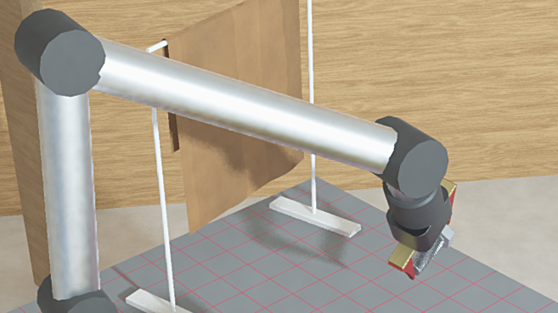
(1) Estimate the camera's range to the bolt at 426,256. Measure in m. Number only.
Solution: 1.51
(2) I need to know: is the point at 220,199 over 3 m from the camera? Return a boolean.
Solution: False
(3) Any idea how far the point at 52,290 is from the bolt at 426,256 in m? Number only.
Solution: 0.52
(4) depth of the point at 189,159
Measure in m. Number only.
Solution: 1.49
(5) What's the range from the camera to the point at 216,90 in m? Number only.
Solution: 1.16
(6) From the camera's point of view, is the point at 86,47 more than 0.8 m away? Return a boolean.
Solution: True
